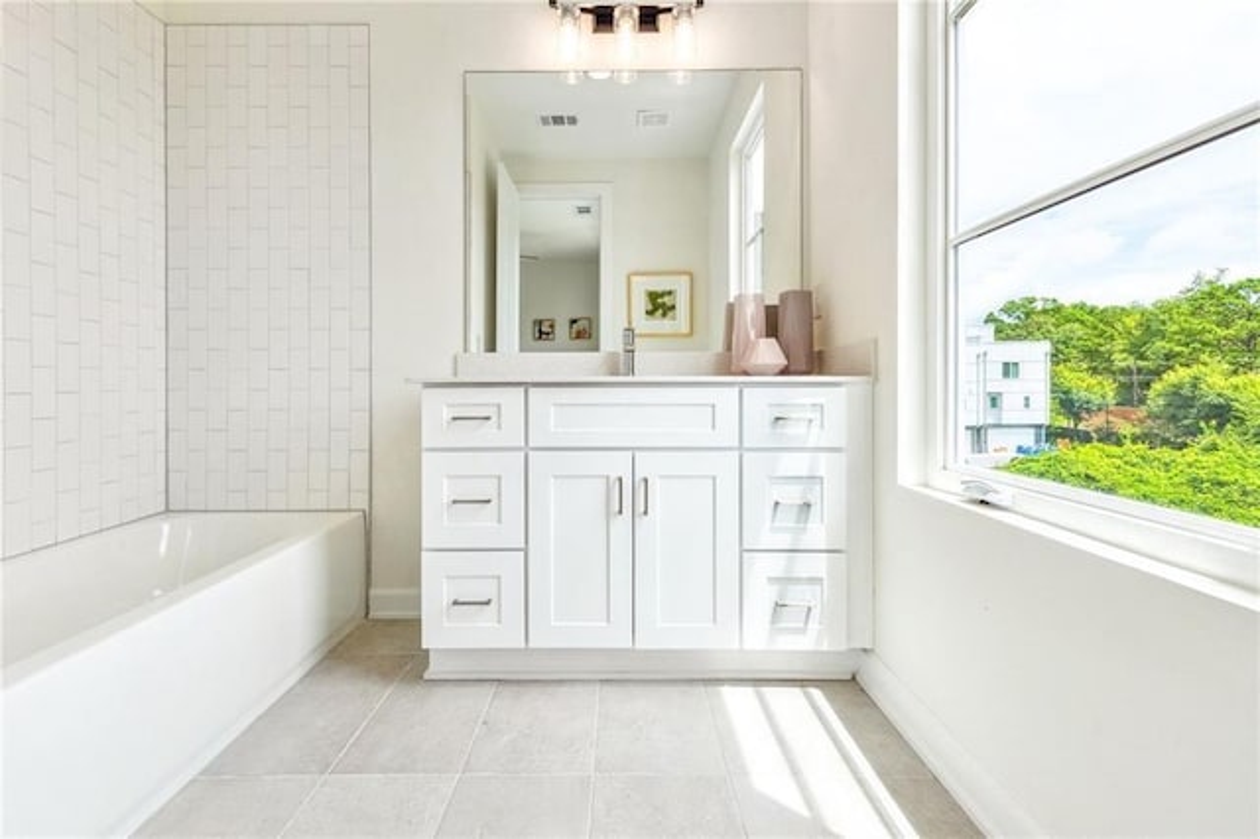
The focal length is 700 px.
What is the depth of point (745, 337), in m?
2.287
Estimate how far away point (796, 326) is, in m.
2.256
